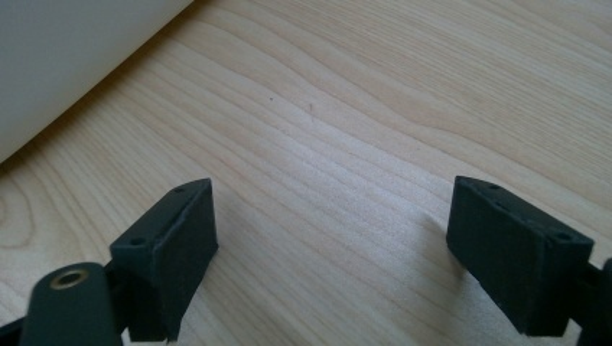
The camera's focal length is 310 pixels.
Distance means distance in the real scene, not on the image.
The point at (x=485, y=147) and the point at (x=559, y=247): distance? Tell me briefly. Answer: Roughly 7.6 centimeters in a straight line.
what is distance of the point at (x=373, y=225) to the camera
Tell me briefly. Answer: Approximately 11.0 centimeters.
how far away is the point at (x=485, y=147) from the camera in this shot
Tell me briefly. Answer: The point at (x=485, y=147) sits about 12.6 centimeters away.
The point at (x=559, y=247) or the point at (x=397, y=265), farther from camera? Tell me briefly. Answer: I'd go with the point at (x=397, y=265).
